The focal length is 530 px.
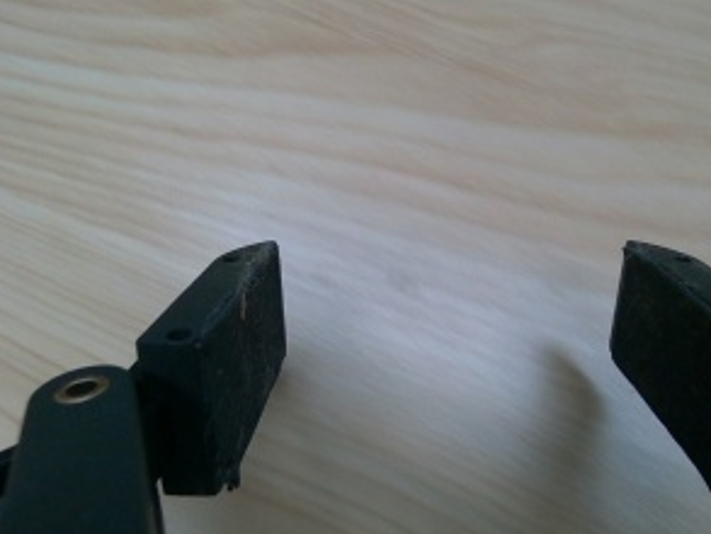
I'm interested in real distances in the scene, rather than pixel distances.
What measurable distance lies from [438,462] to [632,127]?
10.6 centimetres

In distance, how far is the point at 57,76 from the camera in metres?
0.152

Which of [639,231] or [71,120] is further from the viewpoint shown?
[71,120]

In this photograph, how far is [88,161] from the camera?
0.451ft

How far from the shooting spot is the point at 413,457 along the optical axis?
3.96 inches

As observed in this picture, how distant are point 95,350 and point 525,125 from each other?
0.118 metres

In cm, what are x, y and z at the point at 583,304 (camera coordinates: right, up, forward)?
(5.2, -0.9, 11.5)

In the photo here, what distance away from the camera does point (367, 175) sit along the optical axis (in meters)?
0.134

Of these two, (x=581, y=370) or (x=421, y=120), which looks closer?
(x=581, y=370)

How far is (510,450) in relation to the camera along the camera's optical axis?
0.100m

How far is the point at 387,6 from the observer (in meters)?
0.167

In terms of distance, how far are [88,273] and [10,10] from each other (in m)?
0.100

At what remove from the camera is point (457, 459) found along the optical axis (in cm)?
10.0

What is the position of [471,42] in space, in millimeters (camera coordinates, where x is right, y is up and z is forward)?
(36, 69, 158)

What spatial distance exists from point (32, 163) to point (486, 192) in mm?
113

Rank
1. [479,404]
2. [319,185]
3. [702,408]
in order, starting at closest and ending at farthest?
[702,408]
[479,404]
[319,185]

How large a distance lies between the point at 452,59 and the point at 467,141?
1.29 inches

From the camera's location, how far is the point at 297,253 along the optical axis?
123 mm

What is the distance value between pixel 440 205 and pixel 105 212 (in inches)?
3.13

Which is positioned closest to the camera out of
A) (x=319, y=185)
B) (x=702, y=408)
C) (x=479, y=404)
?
(x=702, y=408)

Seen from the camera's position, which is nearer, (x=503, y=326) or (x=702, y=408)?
(x=702, y=408)

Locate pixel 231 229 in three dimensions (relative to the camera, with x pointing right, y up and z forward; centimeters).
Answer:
(-2.8, 0.9, 12.7)

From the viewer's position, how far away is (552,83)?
14.9cm
